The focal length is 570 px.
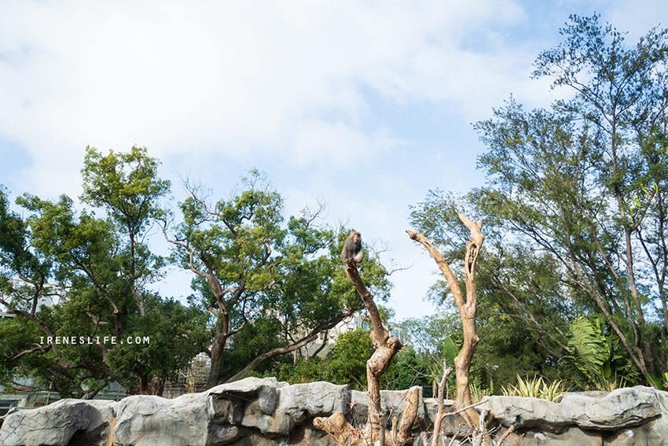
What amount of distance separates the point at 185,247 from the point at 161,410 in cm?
842

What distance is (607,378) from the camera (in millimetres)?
11414

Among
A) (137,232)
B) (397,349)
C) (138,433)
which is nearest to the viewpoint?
(397,349)

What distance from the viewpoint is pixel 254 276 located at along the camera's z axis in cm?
1414

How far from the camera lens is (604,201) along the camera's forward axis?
12727 millimetres

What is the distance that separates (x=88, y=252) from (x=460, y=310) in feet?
31.7

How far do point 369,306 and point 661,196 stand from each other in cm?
1001

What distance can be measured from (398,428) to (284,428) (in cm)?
409

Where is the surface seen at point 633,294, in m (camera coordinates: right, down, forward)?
(6.09, 1.46, 11.55)

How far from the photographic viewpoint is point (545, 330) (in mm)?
12680

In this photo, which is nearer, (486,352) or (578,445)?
(578,445)

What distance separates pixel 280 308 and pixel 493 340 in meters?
5.81

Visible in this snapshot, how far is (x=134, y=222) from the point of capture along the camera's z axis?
1444cm

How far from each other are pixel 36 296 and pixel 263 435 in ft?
25.8

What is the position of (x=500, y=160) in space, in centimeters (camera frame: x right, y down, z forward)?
(394, -149, 1341)

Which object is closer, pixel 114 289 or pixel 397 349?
pixel 397 349

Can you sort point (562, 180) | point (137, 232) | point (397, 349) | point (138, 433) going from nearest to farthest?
point (397, 349) < point (138, 433) < point (562, 180) < point (137, 232)

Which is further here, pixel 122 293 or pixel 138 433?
pixel 122 293

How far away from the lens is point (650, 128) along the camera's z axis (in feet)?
39.5

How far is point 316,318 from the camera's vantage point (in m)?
15.7

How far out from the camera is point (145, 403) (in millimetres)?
7551

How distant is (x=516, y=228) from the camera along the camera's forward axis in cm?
1314

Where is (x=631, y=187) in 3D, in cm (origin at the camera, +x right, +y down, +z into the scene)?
(593, -70, 1129)
